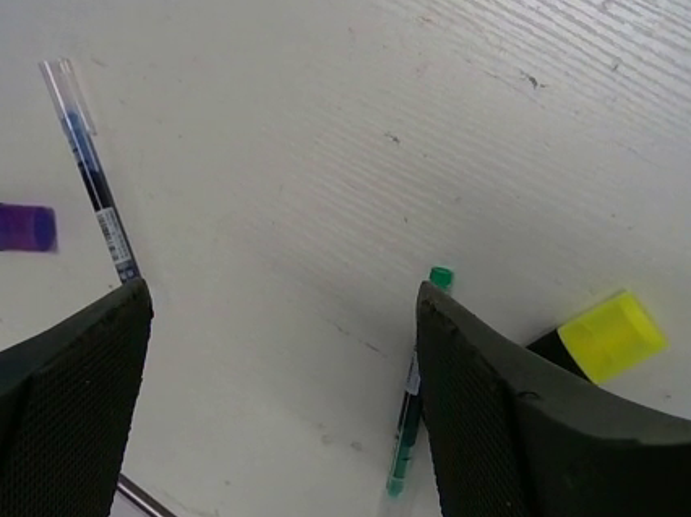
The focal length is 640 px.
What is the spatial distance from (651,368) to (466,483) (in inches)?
7.60

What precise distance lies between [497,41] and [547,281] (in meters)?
0.101

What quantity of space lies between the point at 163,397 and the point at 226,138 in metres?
0.149

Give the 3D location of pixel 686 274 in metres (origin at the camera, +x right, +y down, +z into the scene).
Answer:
(0.133, 0.006, 0.255)

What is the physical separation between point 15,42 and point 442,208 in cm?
24.8

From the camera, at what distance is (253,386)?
0.329 metres

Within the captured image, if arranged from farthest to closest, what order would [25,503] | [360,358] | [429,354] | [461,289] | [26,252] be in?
[26,252], [360,358], [461,289], [429,354], [25,503]

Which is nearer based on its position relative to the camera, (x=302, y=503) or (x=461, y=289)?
(x=461, y=289)

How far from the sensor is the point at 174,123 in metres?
0.310

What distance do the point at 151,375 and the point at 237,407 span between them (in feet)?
0.176

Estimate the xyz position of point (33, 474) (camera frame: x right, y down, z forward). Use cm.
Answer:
(-4.3, 3.0, 8.6)

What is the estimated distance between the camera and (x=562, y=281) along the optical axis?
0.270 m

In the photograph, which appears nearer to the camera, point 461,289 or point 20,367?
point 20,367

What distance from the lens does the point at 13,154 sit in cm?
34.7

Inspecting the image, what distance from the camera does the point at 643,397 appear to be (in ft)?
0.888

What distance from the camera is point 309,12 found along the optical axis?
278 mm

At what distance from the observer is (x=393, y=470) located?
0.305 m

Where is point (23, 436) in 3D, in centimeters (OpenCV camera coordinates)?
(-4.3, 2.4, 8.3)

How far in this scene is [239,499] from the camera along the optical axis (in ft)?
1.140

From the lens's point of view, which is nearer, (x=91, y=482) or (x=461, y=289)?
(x=91, y=482)

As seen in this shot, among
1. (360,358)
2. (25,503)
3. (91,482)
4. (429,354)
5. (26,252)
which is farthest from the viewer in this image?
(26,252)

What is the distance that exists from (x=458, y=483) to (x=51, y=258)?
0.309 m

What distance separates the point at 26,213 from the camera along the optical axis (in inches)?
13.20
